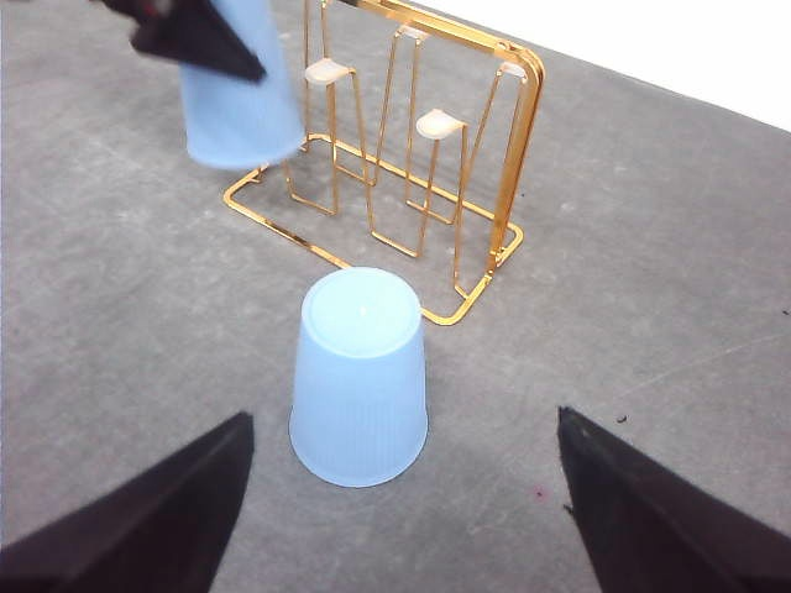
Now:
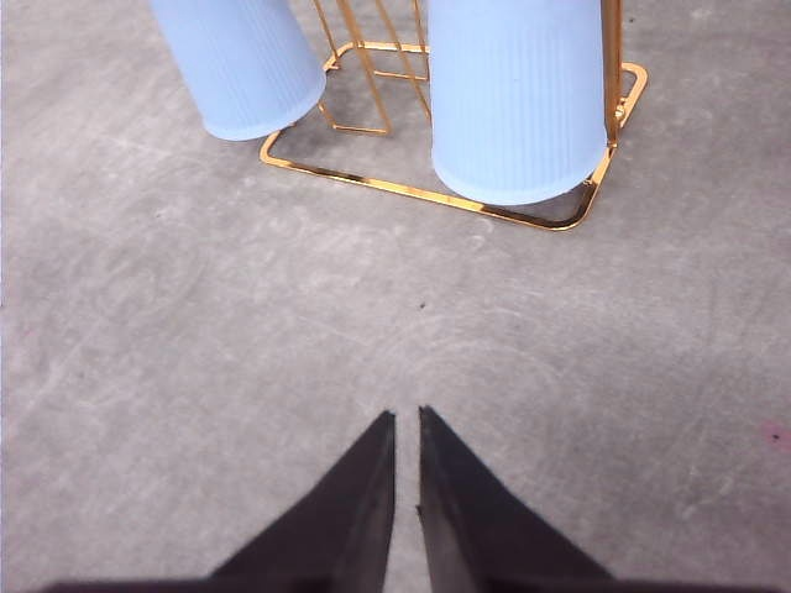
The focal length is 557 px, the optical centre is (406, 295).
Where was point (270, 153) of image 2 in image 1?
[232, 197]
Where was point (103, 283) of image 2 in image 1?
[53, 259]
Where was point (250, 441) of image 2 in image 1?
[165, 420]
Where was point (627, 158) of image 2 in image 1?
[495, 289]
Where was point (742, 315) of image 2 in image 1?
[538, 412]
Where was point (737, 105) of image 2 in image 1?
[572, 276]
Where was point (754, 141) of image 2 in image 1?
[576, 303]
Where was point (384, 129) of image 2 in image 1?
[332, 210]
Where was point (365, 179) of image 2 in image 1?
[307, 244]
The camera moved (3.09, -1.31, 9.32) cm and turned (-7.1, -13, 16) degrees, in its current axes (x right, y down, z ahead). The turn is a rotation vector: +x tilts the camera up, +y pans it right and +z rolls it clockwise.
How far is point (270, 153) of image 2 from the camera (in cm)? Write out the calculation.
Same point in image 1: (232, 197)
Lens distortion: small
Without the rotation = (232, 197) rotated by (7.1, 13, -16) degrees = (331, 165)
Disparity in x = 331 - 270 = 61 px
Pixels from centre = 331 - 406 = -75 px
Depth = (focal length * move right - pixels from centre * move ahead) / disparity = (557 * 3.09 - (-75) * 9.32) / 61 = (1721.13 - (-699)) / 61 = 2420.13 / 61 = 39.7 cm
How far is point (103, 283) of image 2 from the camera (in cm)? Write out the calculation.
Same point in image 1: (53, 259)
Lens distortion: small
Without the rotation = (53, 259) rotated by (7.1, 13, -16) degrees = (202, 270)
Disparity in x = 202 - 103 = 99 px
Pixels from centre = 202 - 406 = -204 px
Depth = (focal length * move right - pixels from centre * move ahead) / disparity = (557 * 3.09 - (-204) * 9.32) / 99 = (1721.13 - (-1901.28)) / 99 = 3622.41 / 99 = 36.6 cm
